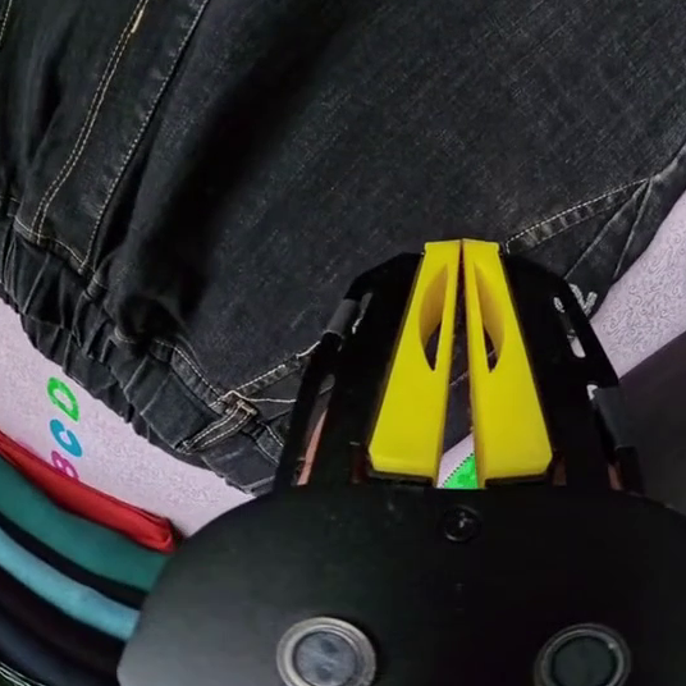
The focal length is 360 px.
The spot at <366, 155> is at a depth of 16 cm.
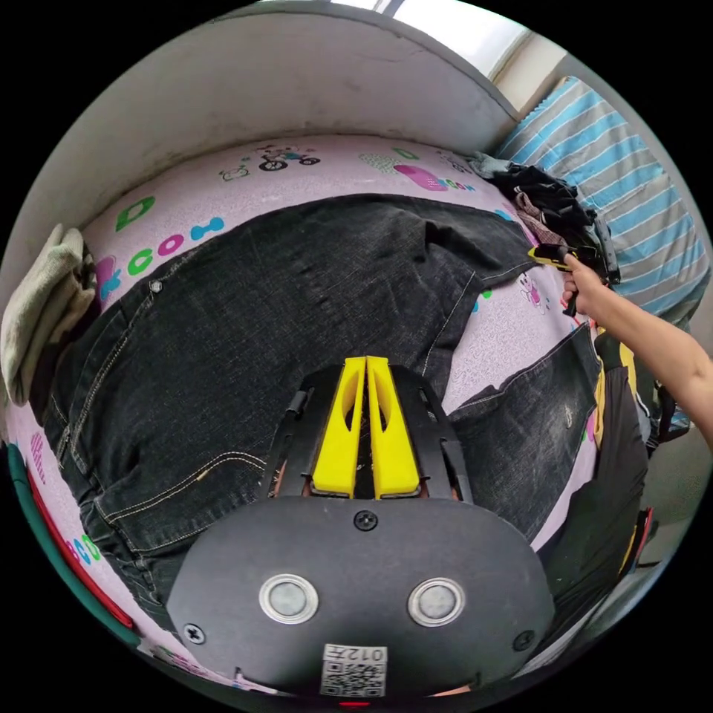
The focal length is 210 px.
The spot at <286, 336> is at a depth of 22 cm.
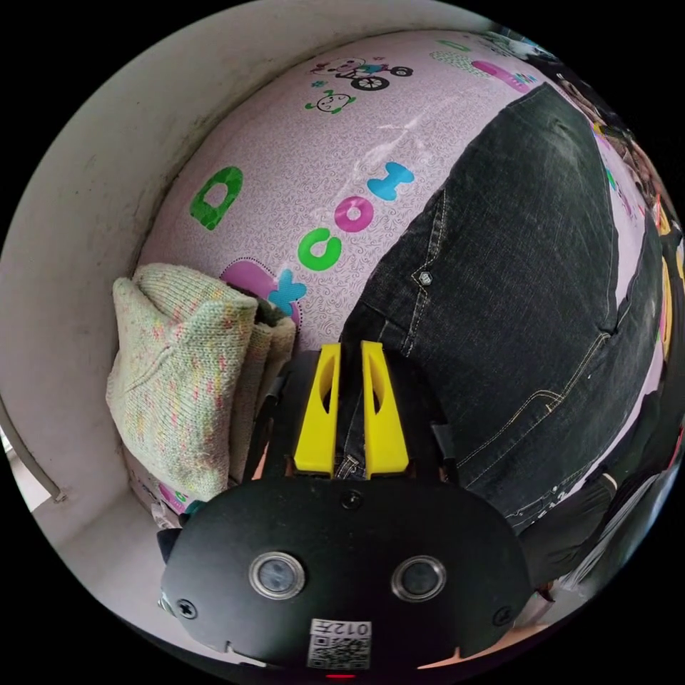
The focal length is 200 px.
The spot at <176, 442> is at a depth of 11 cm.
